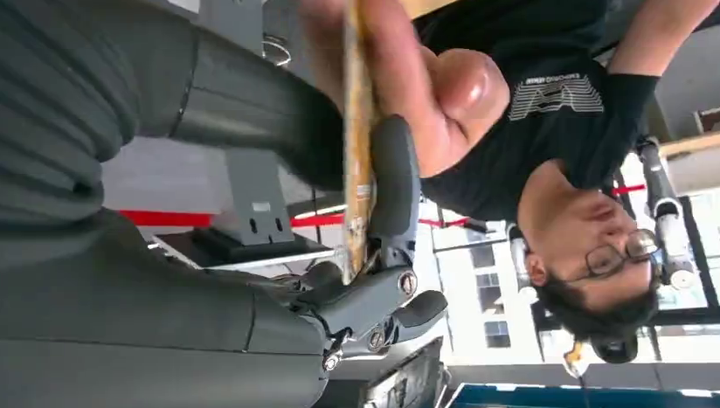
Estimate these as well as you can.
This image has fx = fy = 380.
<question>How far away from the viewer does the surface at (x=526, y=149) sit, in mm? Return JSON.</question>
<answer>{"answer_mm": 706}</answer>
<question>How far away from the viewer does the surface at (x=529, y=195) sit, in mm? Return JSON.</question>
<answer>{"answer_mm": 704}</answer>
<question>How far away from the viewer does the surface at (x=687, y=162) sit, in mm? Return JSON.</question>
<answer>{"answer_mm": 2205}</answer>
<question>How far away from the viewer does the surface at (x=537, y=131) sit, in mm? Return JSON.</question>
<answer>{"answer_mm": 708}</answer>
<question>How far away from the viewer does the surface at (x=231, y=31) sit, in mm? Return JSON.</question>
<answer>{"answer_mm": 1299}</answer>
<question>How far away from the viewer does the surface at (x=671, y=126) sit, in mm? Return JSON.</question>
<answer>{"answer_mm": 1977}</answer>
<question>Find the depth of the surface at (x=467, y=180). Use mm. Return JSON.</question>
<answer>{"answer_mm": 705}</answer>
